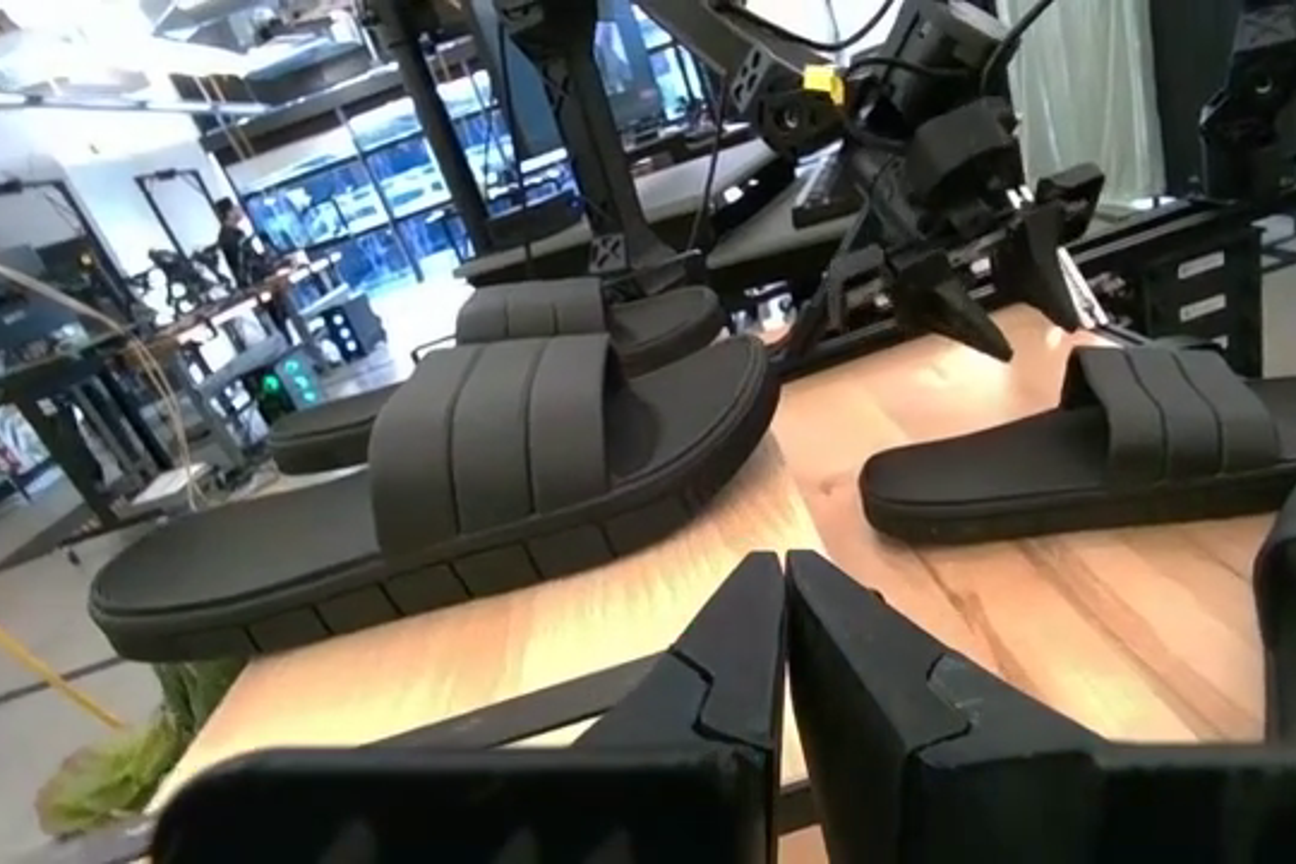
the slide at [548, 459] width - 7.2 centimeters
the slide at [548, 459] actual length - 26.3 centimeters
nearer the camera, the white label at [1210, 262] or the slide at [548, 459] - the slide
